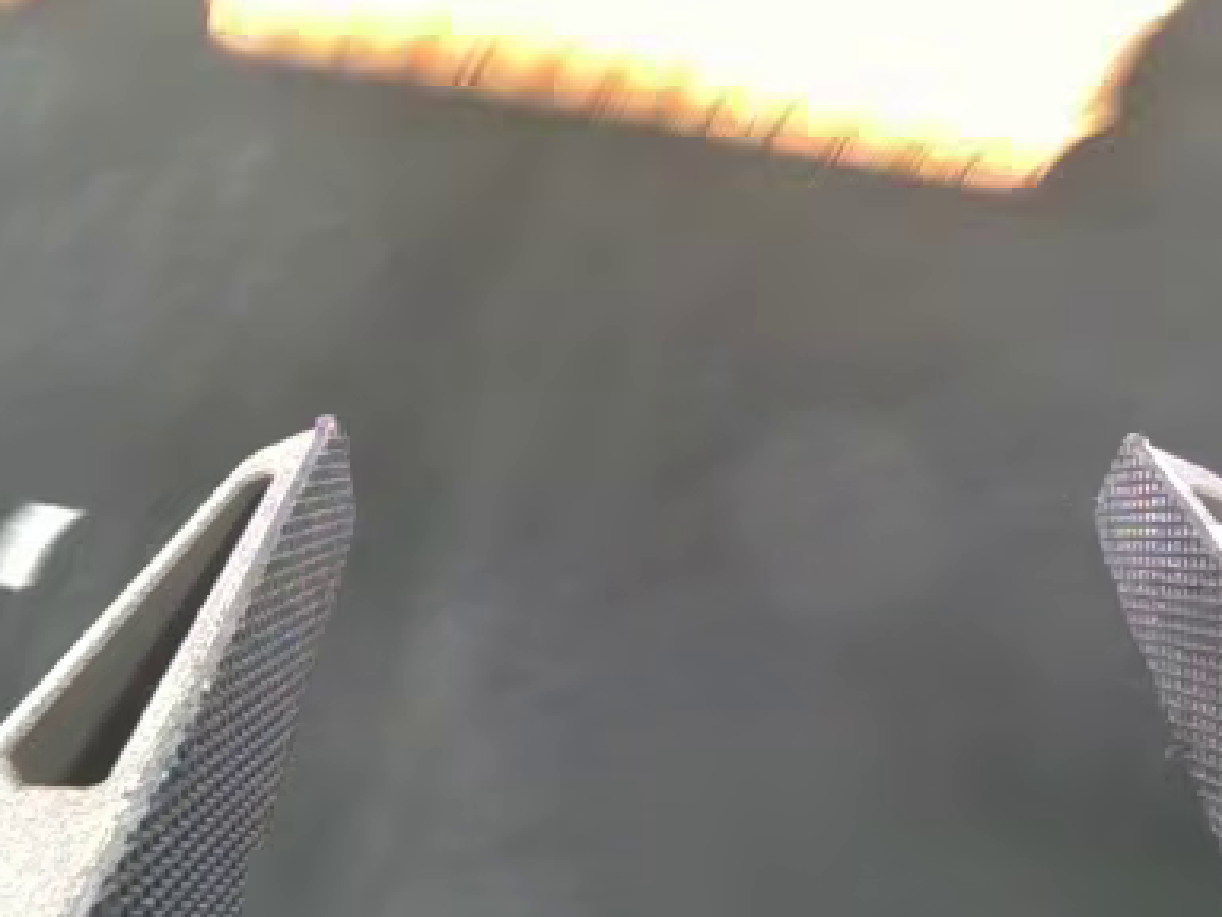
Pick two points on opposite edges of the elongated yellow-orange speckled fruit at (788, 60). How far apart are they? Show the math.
Physical size: about 35.2 cm
Edges: (310, 60), (1128, 60)
Apparent size = 1128 - 310 = 818 px
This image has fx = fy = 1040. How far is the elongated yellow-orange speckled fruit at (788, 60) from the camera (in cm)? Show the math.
Depth = focal length * physical size / apparent size = 1040 * 35.2 / 818 = 44.8 cm
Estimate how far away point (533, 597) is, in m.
0.350
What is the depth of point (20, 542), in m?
0.348
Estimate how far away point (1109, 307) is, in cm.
42.4
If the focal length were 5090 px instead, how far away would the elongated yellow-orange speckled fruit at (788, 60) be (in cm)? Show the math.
Depth = focal length * physical size / apparent size = 5090 * 35.2 / 818 = 219.0 cm
